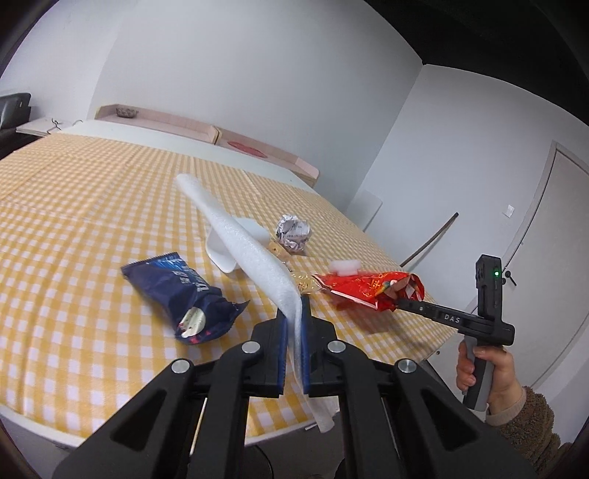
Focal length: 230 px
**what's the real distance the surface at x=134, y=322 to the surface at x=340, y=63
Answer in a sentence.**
The vector from the surface at x=134, y=322 to the surface at x=340, y=63 has a length of 2.19 meters.

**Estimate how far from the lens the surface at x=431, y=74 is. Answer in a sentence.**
The depth of the surface at x=431, y=74 is 1.62 meters.

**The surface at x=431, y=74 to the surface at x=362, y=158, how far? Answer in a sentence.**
From the surface at x=431, y=74 to the surface at x=362, y=158 it is 1.39 meters.

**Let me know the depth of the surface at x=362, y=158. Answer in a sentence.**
The z-distance from the camera to the surface at x=362, y=158 is 2.23 meters.

